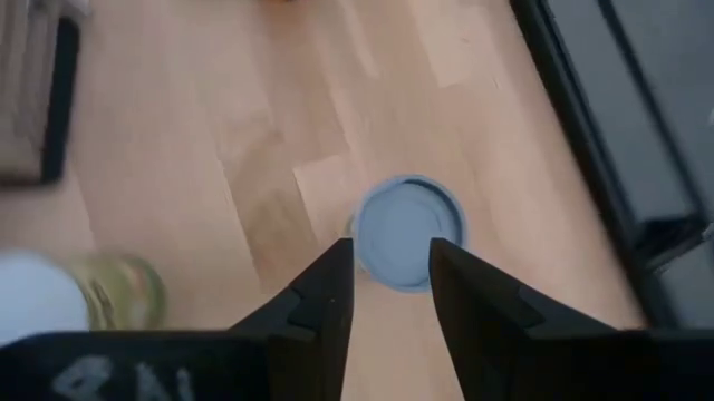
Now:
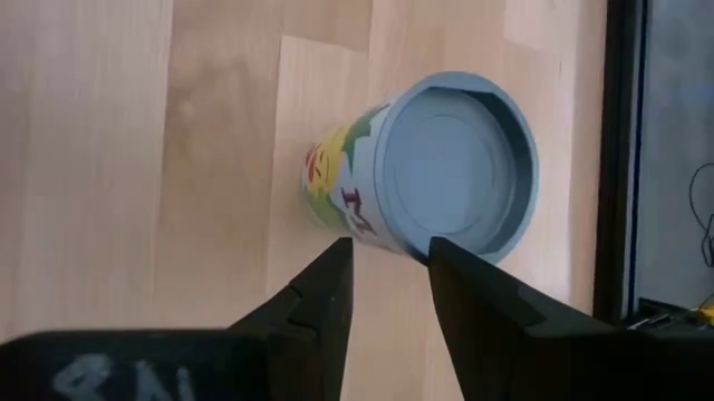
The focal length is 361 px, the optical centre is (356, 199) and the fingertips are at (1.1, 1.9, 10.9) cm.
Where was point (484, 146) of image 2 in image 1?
[433, 212]
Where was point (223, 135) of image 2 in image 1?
[285, 246]
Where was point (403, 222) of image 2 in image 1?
[386, 272]
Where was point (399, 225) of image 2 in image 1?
[384, 275]
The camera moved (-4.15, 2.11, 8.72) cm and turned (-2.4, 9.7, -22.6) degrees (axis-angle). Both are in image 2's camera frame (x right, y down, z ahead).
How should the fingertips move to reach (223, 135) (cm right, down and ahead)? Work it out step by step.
Same point in image 1: (285, 246)
Lens distortion: small
Corrected for the turn = (285, 246) rotated by (2.4, -9.7, 22.6) degrees = (210, 188)
Disparity in y = 188 − 135 = 53 px
Pixels from centre = 188 − 199 = -11 px
Depth = (focal length × move down − pixels from centre × move ahead) / disparity = (361 × 2.11 − (-11) × 8.72) / 53 = (761.71 − (-95.92)) / 53 = 857.63 / 53 = 16.2 cm
Right of the camera = (x − centre x) × depth / focal length = (223 − 356) × 16.2 / 361 = -6.0 cm
Down from the camera = (y − centre y) × depth / focal length = (135 − 199) × 16.2 / 361 = -2.9 cm
From the fingertips = (right, down, depth) − fingertips = (-6.0, -2.9, 16.2) − (1.1, 1.9, 10.9) = (-7.1, -4.8, 5.3) cm
Between the fingers? no
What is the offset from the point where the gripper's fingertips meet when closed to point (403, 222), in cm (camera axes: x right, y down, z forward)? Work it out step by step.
Same point in image 1: (386, 272)
Lens distortion: small
Corrected for the turn = (386, 272) rotated by (2.4, -9.7, 22.6) degrees = (299, 251)
Disparity in x = 299 − 403 = -104 px
Pixels from centre = 299 − 356 = -57 px
Depth = (focal length × move right − pixels from centre × move ahead) / disparity = (361 × (-4.15) − (-57) × 8.72) / (-104) = (-1498.15 − (-497.04)) / (-104) = -1001.11 / (-104) = 9.6 cm
Right of the camera = (x − centre x) × depth / focal length = (403 − 356) × 9.6 / 361 = 1.2 cm
Down from the camera = (y − centre y) × depth / focal length = (222 − 199) × 9.6 / 361 = 0.6 cm
From the fingertips = (right, down, depth) − fingertips = (1.2, 0.6, 9.6) − (1.1, 1.9, 10.9) = (0.1, -1.3, -1.3) cm
Between the fingers? maybe
